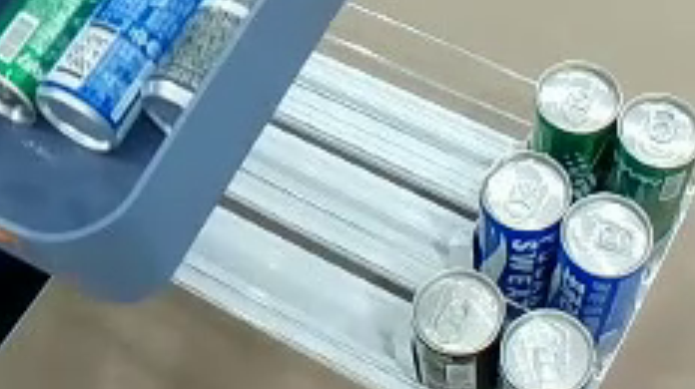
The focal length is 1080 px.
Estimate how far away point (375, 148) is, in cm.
78.2
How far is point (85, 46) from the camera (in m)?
0.561
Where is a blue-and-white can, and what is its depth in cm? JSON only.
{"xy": [603, 228], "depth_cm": 57.8}
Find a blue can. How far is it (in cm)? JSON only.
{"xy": [91, 91], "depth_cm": 54.9}
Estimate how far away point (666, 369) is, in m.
0.681
